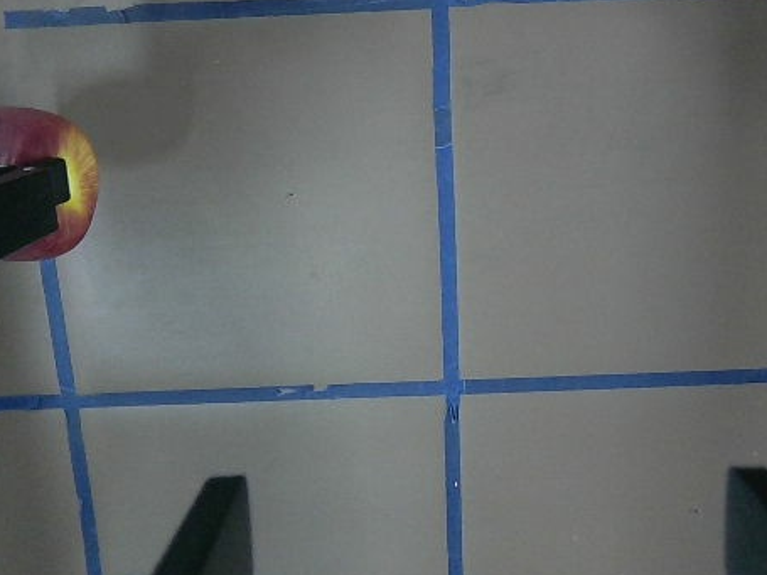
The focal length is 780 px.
* **gripper advance to level with the red apple:** 21.2 cm
* **sideways offset of the red apple from fingertips:** 21.0 cm left
